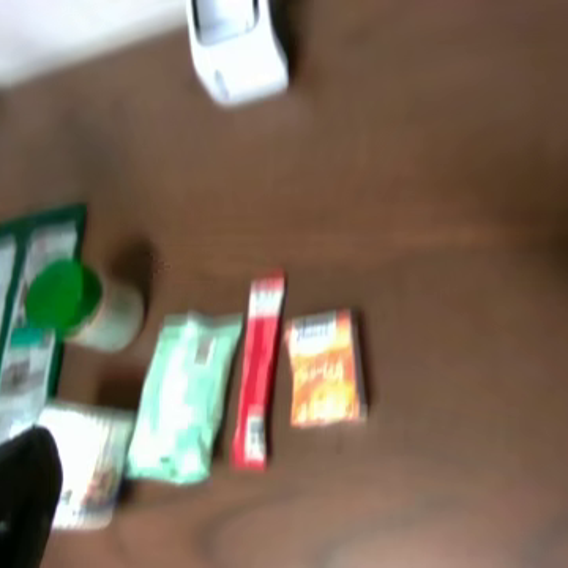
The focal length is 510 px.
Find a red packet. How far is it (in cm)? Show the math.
Position in the image: (248, 458)
Opposite edges: (248, 467), (267, 279)
Span in pixels = √((267 − 248)² + (467 − 279)²) = 189 px
Actual span ≈ 15.4 cm
Distance from the camera = focal length × actual span ÷ span in pixels = 510 × 15.4 ÷ 189 = 41.6 cm
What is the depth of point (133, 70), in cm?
62.1
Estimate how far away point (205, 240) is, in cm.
49.2
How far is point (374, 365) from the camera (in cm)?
38.9
